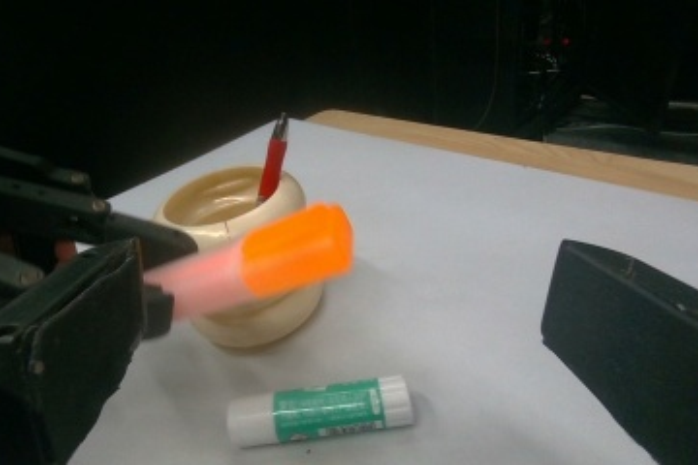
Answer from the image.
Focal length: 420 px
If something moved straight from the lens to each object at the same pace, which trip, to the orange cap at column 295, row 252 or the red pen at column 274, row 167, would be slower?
the red pen
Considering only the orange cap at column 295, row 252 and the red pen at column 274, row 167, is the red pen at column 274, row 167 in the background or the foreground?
the background
